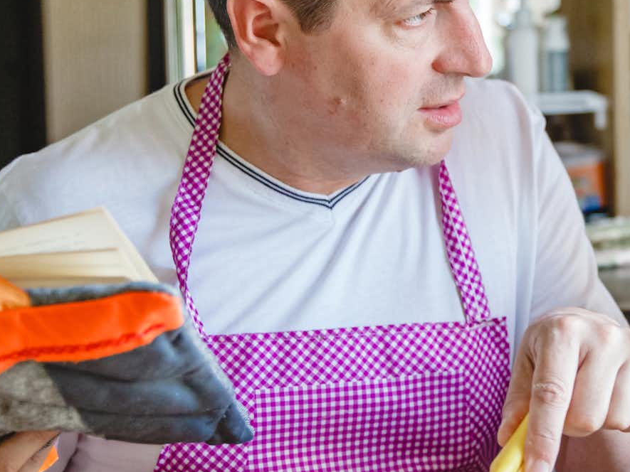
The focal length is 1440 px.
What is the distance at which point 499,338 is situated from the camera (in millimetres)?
1399

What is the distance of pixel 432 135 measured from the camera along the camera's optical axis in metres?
1.33

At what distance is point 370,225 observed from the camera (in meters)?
1.42

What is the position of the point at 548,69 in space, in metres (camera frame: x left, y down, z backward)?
(-0.47, -0.34, -2.87)

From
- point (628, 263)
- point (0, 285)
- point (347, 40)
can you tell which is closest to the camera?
point (0, 285)

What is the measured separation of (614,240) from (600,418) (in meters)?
1.41

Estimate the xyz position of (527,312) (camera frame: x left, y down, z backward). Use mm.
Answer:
(-216, 78, -1462)

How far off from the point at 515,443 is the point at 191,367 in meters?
0.31

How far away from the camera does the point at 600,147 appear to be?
9.38 ft

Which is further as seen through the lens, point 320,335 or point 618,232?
point 618,232

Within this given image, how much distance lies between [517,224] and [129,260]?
0.74 meters

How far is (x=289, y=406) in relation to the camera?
4.31ft

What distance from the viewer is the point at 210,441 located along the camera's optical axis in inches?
35.9

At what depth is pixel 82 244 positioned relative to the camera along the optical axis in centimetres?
79

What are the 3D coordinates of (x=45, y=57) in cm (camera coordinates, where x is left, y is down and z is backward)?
(69, -46, -391)

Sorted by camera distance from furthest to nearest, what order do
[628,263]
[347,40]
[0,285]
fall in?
[628,263] > [347,40] > [0,285]

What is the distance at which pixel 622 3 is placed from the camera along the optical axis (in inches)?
105

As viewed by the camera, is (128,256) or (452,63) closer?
(128,256)

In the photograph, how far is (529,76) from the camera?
9.35ft

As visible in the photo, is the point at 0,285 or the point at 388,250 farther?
the point at 388,250

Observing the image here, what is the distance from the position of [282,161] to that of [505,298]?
0.26 m

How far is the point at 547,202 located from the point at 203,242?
36 cm

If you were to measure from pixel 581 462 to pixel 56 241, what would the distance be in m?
0.74
